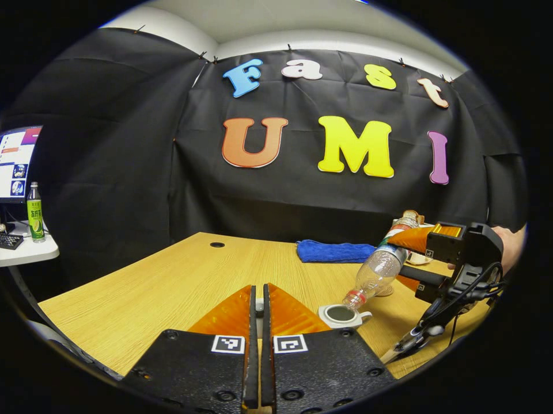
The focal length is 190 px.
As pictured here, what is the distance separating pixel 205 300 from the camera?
0.276 meters

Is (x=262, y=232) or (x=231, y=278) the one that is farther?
(x=262, y=232)

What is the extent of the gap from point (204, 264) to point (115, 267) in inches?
20.66

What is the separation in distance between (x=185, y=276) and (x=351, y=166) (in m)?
0.758

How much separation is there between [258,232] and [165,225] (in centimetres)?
46.7

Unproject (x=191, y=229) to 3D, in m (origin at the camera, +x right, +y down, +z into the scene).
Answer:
(-0.426, 0.130, 0.850)

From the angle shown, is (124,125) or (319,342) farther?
(124,125)

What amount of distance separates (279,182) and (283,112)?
0.424 metres

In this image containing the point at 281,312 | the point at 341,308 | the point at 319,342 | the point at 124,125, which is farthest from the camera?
the point at 124,125

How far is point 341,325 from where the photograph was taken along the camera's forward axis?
16.4cm

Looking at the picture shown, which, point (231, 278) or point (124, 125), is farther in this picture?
point (124, 125)

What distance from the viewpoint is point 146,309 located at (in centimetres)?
19.6

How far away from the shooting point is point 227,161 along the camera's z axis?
2.678 ft

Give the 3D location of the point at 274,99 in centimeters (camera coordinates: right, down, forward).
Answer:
(0.2, -66.0, 83.4)

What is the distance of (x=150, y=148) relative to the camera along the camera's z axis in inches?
26.32

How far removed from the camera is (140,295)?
0.745 feet

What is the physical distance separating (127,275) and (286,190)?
664 mm

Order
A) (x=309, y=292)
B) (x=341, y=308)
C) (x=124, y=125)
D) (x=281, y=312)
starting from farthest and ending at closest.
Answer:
(x=124, y=125) → (x=309, y=292) → (x=341, y=308) → (x=281, y=312)

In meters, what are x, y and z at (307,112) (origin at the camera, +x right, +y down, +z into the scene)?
(0.160, -0.524, 0.789)

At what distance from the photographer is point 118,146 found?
0.513m

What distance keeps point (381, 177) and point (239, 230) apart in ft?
2.261

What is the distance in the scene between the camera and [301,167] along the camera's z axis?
77.5 centimetres

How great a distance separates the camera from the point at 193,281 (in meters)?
0.339
